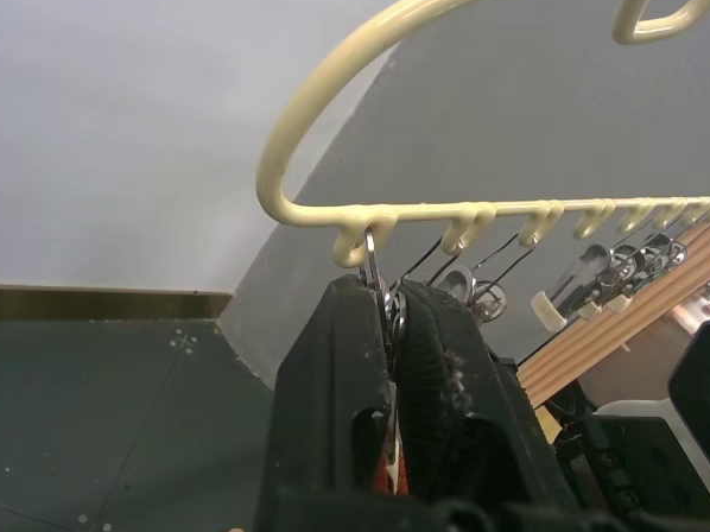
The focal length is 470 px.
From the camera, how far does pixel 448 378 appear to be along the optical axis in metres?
0.07

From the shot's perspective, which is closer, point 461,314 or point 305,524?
point 305,524

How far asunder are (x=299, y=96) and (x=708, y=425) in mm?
141

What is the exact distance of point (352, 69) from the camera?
0.280 feet

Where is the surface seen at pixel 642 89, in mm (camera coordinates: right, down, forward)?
(400, -245, 650)

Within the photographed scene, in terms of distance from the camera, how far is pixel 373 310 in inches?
3.18

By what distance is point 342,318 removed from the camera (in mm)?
77

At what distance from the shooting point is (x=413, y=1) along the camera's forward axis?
0.08 meters

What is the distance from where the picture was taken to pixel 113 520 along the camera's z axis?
69.2 cm

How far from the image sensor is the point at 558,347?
0.66m

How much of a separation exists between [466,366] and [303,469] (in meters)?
0.03

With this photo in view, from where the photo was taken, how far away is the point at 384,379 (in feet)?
0.22

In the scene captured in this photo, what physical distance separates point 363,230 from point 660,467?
118 mm

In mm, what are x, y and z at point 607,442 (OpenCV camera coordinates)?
(80, 56, 148)

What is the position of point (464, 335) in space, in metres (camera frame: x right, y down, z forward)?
(0.018, 0.011, 0.076)

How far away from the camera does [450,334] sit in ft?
0.25

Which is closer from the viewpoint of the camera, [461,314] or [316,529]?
[316,529]

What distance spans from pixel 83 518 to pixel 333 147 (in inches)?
29.05

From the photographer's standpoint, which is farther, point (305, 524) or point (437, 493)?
point (437, 493)
